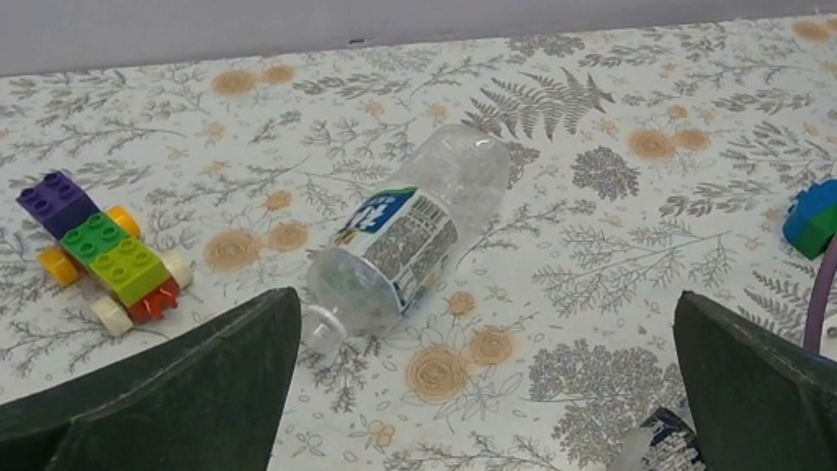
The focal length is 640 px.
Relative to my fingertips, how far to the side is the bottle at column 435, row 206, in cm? Left by 3.9 cm
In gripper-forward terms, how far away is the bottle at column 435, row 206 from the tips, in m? About 0.202 m
